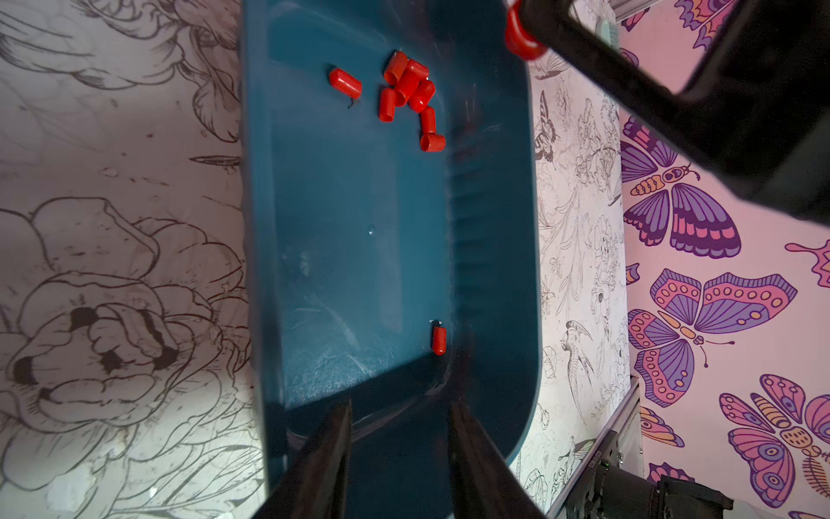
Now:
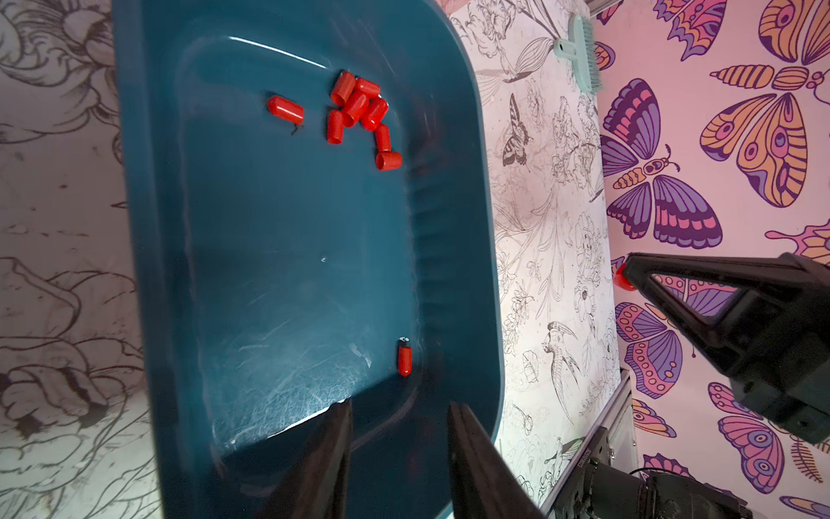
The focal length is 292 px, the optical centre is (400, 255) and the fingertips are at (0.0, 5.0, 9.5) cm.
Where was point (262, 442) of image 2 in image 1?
[310, 404]
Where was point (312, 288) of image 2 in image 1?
[358, 258]
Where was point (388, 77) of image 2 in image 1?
[437, 60]
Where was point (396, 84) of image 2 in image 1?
[444, 69]
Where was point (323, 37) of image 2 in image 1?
[381, 16]
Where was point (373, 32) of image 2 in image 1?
[426, 14]
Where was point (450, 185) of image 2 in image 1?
[490, 170]
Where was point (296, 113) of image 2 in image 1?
[355, 88]
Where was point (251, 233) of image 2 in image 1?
[310, 199]
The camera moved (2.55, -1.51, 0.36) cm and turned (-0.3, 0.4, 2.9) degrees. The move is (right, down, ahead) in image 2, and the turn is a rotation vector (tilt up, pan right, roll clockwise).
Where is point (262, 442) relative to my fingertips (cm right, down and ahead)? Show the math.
Same point in image 1: (310, 404)
Lens distortion: small
Corrected for the turn = (310, 404) rotated by (0.3, -0.4, -2.9) degrees = (316, 407)
Shift in x = 316 - 262 = 54 px
Pixels from centre = 316 - 400 = -84 px
Depth = (focal length * move right - pixels from centre * move ahead) / shift = (292 * 2.55 - (-84) * 0.36) / 54 = (744.6 - (-30.24)) / 54 = 774.84 / 54 = 14.3 cm
Right of the camera ≈ -6.8 cm
Down from the camera ≈ 8.6 cm
From the fingertips = (right, down, depth) - fingertips = (-6.8, 8.6, 14.3) - (0.0, 5.0, 9.5) = (-6.8, 3.6, 4.8) cm
Would the fingertips close on that exact spot? no
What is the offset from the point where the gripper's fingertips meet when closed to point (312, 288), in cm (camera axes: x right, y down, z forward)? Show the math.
Same point in image 1: (358, 258)
Lens distortion: small
Corrected for the turn = (358, 258) rotated by (0.3, -0.4, -2.9) degrees = (356, 259)
Shift in x = 356 - 312 = 44 px
Pixels from centre = 356 - 400 = -44 px
Depth = (focal length * move right - pixels from centre * move ahead) / shift = (292 * 2.55 - (-44) * 0.36) / 44 = (744.6 - (-15.84)) / 44 = 760.44 / 44 = 17.3 cm
Right of the camera ≈ -5.2 cm
Down from the camera ≈ 1.8 cm
From the fingertips = (right, down, depth) - fingertips = (-5.2, 1.8, 17.3) - (0.0, 5.0, 9.5) = (-5.2, -3.2, 7.8) cm
Would the fingertips close on that exact spot? no
